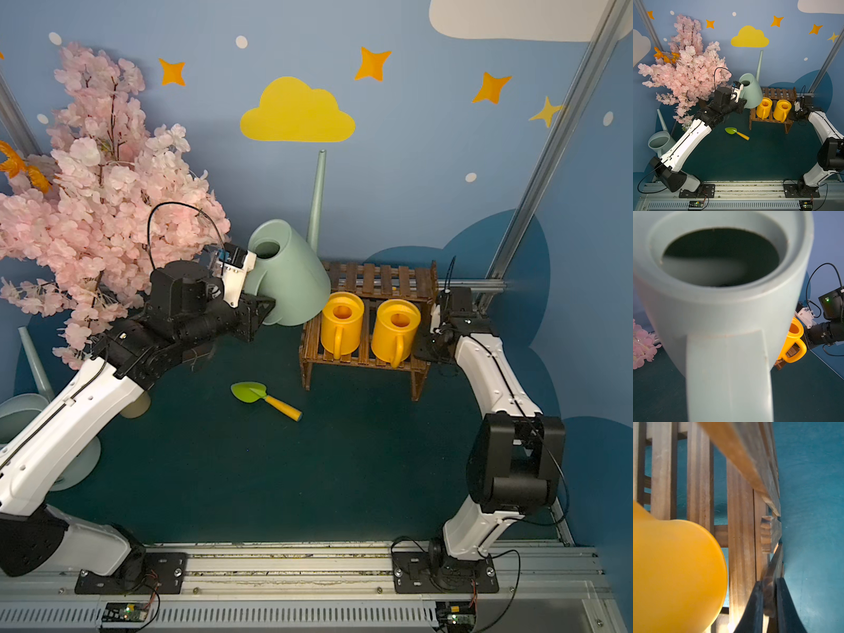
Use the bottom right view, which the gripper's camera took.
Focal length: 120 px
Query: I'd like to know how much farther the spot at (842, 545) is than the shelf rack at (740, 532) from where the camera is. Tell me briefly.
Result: 8.8 centimetres more distance.
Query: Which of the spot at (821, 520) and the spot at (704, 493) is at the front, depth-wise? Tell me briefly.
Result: The nearer one is the spot at (704, 493).
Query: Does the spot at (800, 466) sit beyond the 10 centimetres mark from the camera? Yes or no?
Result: yes
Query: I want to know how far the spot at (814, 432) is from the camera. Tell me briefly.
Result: 20.9 centimetres or so.
